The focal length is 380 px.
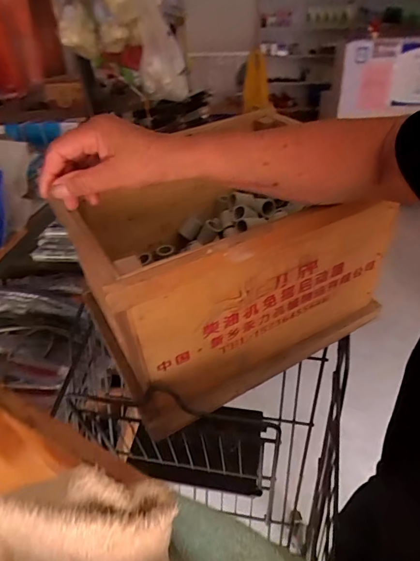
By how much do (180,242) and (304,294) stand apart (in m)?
0.27

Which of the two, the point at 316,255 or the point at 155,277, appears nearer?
the point at 155,277

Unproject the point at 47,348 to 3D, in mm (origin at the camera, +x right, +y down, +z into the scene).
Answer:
(-468, 194, 1102)

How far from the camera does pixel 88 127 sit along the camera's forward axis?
323mm

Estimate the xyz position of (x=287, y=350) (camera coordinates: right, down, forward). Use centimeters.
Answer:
(11.3, 10.2, 55.8)

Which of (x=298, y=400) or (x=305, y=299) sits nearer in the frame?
(x=305, y=299)

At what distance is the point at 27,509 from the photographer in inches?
8.13

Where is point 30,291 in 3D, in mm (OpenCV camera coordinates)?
(-550, 33, 1173)

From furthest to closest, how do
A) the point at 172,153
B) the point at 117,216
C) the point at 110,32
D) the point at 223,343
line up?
the point at 110,32, the point at 117,216, the point at 223,343, the point at 172,153

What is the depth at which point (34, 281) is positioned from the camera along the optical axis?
1.32 metres

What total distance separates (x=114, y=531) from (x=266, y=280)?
0.986 feet

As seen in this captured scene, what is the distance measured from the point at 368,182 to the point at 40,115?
1.09 meters

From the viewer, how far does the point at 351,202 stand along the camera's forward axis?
1.349ft

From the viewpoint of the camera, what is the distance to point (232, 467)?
0.65m

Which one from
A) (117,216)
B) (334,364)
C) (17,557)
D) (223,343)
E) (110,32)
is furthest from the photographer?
(110,32)

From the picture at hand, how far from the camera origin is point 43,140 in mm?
1039

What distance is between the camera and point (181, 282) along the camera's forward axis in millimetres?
363

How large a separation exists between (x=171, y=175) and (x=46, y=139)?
84.4 cm

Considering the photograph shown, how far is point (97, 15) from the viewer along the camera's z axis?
0.90 metres

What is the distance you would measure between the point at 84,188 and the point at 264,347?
1.042 feet

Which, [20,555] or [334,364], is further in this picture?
[334,364]

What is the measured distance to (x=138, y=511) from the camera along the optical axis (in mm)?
213

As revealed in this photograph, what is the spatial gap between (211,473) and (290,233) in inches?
16.26
